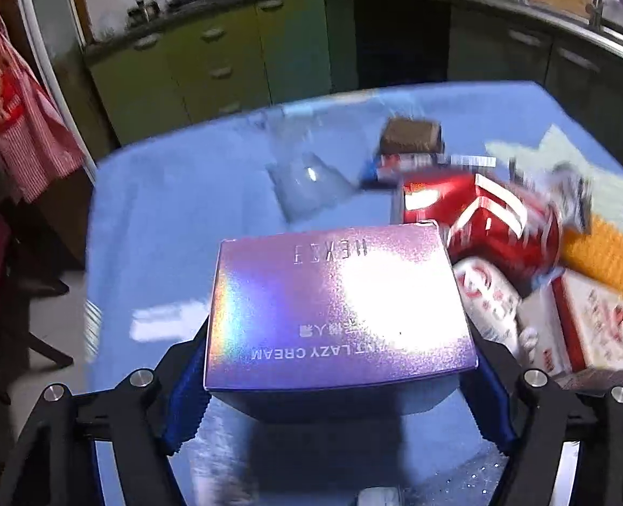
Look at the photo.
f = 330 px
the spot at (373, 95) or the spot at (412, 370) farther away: the spot at (373, 95)
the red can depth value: 170 mm
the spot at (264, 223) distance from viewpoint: 279 mm
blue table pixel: (165, 218)
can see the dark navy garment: false
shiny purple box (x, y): (337, 299)
